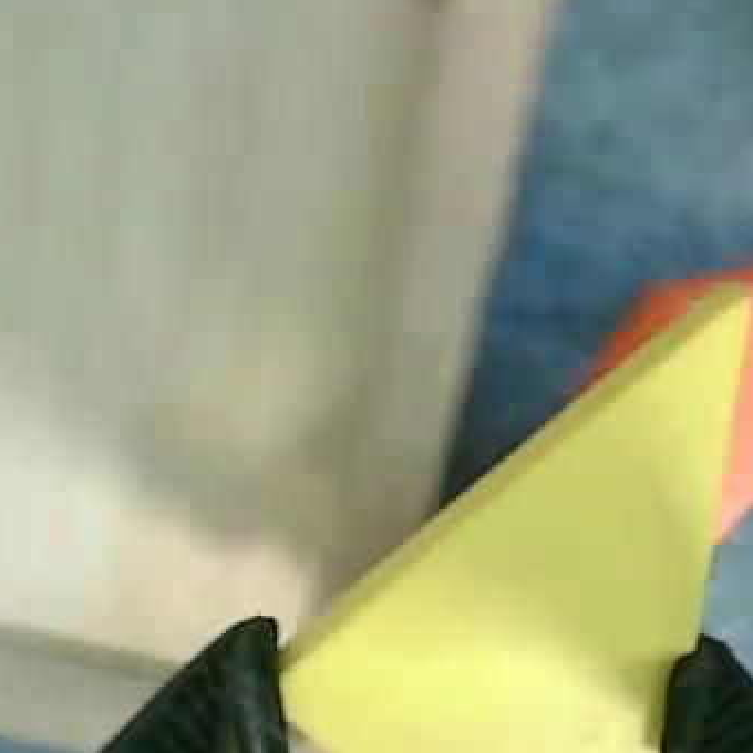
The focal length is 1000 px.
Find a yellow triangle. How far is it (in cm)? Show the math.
Pixel: (486, 678)
Opposite edges: (373, 573), (694, 640)
Size in pixels = √((694 - 373)² + (640 - 573)²) = 328 px
True size ≈ 3.6 cm
Distance from the camera = focal length · true size / size in pixels = 1000 · 3.6 / 328 = 11.0 cm
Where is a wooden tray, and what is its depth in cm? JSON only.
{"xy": [116, 231], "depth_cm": 12.0}
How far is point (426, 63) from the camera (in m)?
0.11
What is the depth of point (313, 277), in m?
0.12
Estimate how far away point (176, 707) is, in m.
0.10
